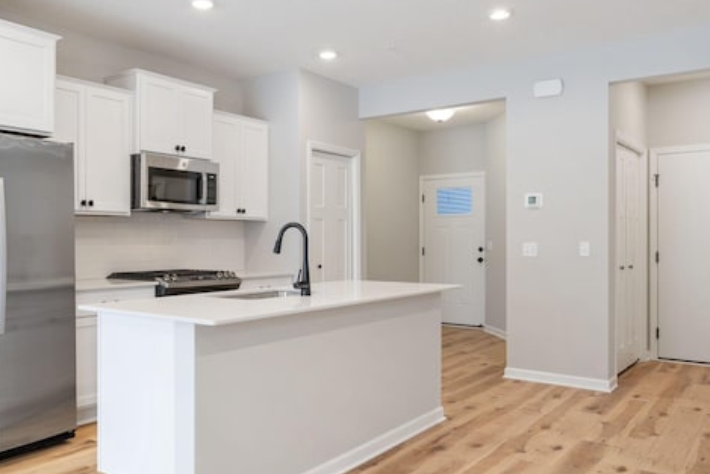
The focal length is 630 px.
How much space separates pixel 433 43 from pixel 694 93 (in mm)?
2820

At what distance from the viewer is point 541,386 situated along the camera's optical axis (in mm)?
5071

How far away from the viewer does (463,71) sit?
554 cm

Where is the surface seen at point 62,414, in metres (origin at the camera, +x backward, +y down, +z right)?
(-3.42, 0.98, -1.62)

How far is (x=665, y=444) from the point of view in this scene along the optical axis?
375 cm

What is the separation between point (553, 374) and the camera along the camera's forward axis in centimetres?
517

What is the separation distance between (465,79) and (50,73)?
339 centimetres

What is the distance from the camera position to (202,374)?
2391 millimetres

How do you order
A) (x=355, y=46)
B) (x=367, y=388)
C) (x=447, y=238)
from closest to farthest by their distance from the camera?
1. (x=367, y=388)
2. (x=355, y=46)
3. (x=447, y=238)

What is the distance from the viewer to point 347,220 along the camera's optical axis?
6.10 m

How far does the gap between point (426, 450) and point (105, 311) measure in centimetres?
189

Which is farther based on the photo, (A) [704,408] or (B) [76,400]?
(A) [704,408]

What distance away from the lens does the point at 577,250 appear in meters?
5.07

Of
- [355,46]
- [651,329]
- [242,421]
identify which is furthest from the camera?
[651,329]

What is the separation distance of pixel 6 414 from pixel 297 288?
1.62m

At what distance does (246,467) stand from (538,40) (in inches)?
146

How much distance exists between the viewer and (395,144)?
8.10 m

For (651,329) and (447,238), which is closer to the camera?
(651,329)

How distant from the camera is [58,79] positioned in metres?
3.86

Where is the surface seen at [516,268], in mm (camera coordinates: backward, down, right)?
(-5354, 262, 1331)

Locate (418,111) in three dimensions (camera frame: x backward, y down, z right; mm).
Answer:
(-5812, -1144, 573)

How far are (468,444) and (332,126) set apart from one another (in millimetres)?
3189

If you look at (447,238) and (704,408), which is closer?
(704,408)
